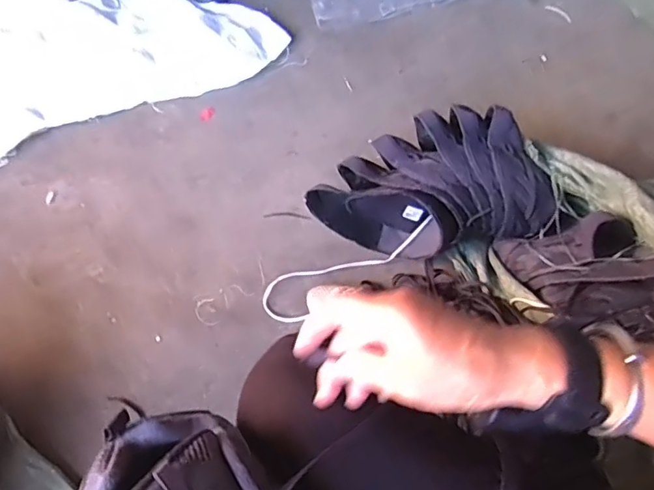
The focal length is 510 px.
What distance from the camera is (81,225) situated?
905 millimetres

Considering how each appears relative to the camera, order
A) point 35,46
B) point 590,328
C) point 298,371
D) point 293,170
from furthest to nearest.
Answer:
point 35,46, point 293,170, point 298,371, point 590,328

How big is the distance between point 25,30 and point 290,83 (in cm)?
58.4

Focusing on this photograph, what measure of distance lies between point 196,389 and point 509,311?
0.483 metres

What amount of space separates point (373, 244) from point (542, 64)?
61.5 centimetres

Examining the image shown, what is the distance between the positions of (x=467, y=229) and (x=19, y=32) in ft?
3.338

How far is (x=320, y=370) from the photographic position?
0.351 m

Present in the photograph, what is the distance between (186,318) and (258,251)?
0.164 metres

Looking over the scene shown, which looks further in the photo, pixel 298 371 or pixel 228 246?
pixel 228 246

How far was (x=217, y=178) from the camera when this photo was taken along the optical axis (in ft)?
3.123

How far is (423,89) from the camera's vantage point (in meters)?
1.101

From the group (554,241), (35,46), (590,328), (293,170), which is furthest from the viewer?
(35,46)

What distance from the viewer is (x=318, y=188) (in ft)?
2.694

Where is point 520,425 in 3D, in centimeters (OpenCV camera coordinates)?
(12.0, 11.2, 31.8)

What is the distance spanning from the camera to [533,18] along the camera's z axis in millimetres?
1177

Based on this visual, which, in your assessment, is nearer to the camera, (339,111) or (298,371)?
(298,371)

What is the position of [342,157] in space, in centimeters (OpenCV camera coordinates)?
(2.9, -16.4, 95.9)

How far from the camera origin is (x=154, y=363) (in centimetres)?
80.3

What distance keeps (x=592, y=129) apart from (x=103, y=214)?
0.997m

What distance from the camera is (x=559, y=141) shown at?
113.8 centimetres

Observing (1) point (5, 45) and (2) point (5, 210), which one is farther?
(1) point (5, 45)

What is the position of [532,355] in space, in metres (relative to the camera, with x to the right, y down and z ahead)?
(0.117, 0.063, 0.293)

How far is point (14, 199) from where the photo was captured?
932mm
